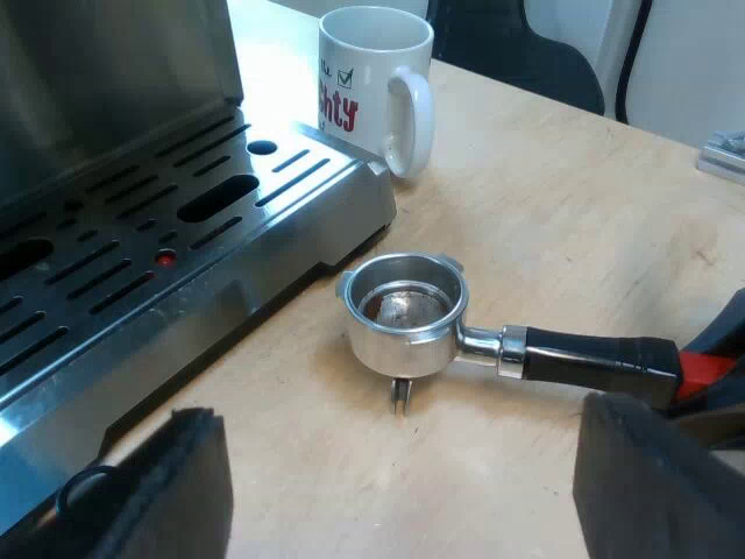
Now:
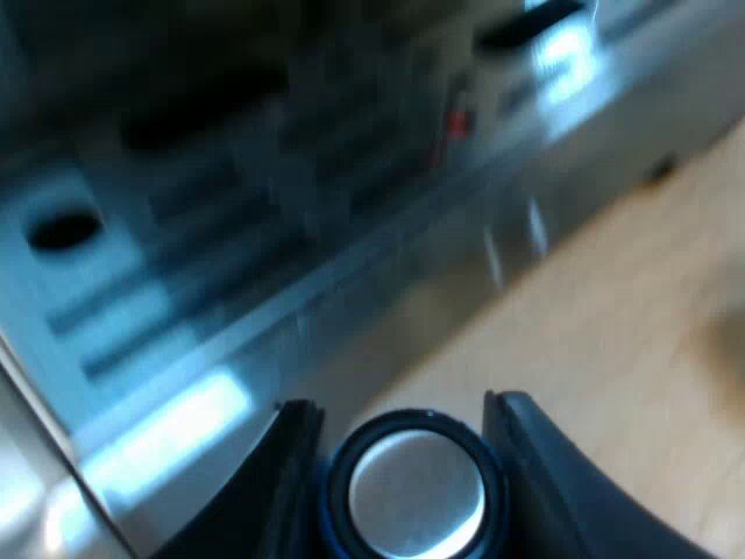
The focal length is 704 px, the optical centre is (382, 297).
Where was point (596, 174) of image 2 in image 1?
[265, 272]
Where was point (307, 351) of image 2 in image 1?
[63, 396]
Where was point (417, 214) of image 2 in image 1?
[136, 309]
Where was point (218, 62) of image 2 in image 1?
[3, 231]
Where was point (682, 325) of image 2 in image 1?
[342, 359]
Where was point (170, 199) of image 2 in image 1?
out of view
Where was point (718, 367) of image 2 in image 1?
[362, 381]
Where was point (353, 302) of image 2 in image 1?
[93, 365]
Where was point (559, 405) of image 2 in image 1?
[258, 419]
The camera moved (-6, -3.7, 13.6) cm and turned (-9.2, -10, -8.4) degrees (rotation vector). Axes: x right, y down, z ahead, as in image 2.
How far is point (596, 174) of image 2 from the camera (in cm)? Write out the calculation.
Match in image 1: (265, 272)
Lens distortion: small
With the camera's turn undone = (265, 272) rotated by (9.2, 10, 8.4) degrees = (401, 150)
Disparity in x = 401 − 596 = -195 px
Pixels from centre = 401 − 382 = 19 px
Depth = (focal length × move right − pixels from centre × move ahead) ÷ disparity = (704 × (-6) − 19 × 13.6) ÷ (-195) = (-4224 − 258.4) ÷ (-195) = -4482.4 ÷ (-195) = 23.0 cm
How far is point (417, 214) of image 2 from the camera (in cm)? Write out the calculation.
Match in image 1: (136, 309)
Lens distortion: small
With the camera's turn undone = (136, 309) rotated by (9.2, 10, 8.4) degrees = (274, 171)
Disparity in x = 274 − 417 = -143 px
Pixels from centre = 274 − 382 = -108 px
Depth = (focal length × move right − pixels from centre × move ahead) ÷ disparity = (704 × (-6) − (-108) × 13.6) ÷ (-143) = (-4224 − (-1468.8)) ÷ (-143) = -2755.2 ÷ (-143) = 19.3 cm
